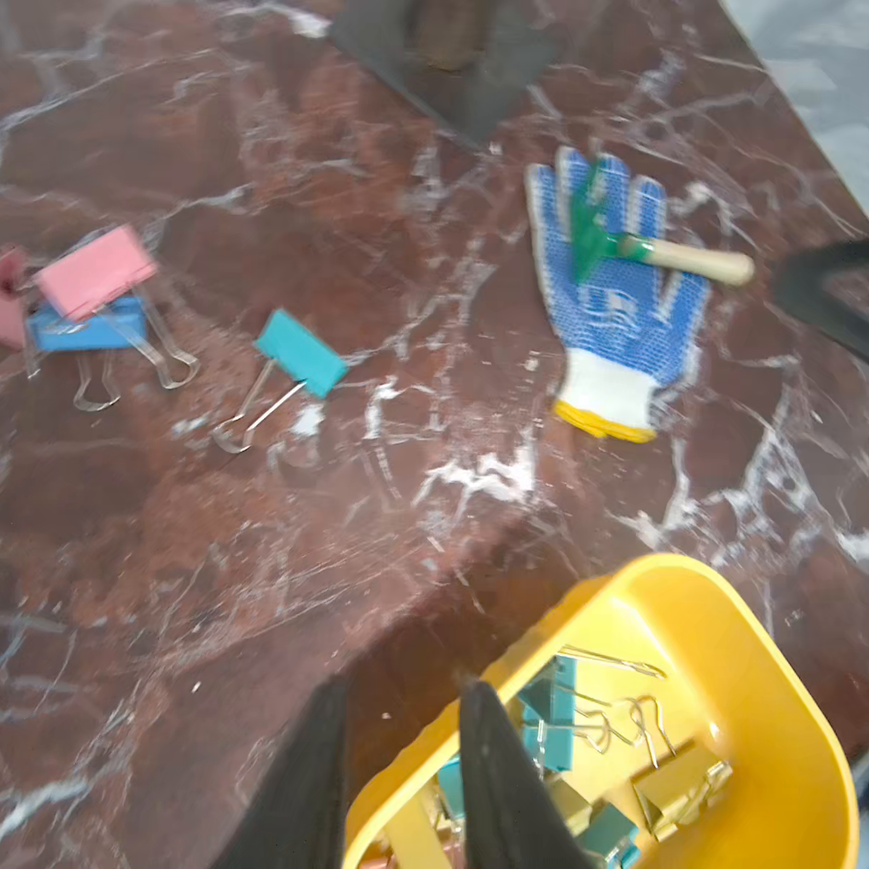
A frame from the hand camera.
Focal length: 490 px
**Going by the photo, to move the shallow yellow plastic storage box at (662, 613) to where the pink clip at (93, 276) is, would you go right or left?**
left

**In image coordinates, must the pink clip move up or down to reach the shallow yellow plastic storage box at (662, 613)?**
down

